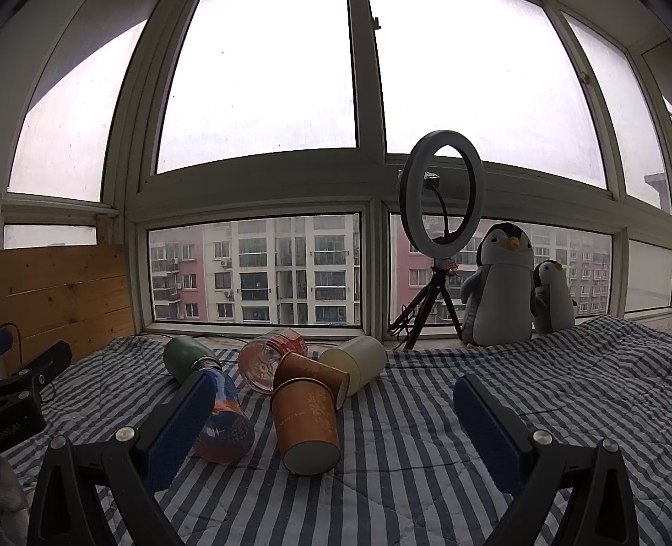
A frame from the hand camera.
> distance from point (145,94) to point (224,308)? Give it in cm.
77.8 cm
> At what distance from the camera does point (168,198) appear? Give it in cm.
66.7 cm
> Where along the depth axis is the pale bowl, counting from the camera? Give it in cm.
not visible
> the depth at the cream cup? Give it in cm.
38.3 cm
